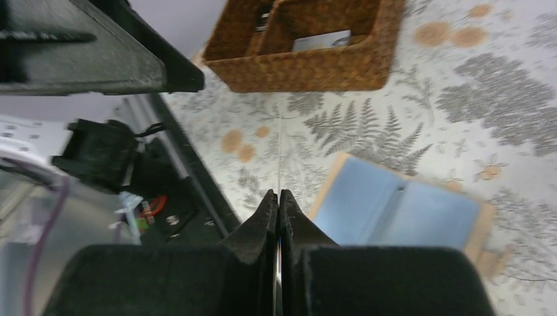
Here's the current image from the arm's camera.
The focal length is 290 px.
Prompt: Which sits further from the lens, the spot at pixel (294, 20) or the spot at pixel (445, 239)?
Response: the spot at pixel (294, 20)

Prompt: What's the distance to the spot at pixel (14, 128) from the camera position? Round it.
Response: 34cm

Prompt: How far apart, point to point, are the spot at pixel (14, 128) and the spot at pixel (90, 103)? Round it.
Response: 31cm

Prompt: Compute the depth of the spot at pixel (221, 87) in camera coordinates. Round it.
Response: 50cm

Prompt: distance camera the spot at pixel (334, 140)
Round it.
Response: 35cm

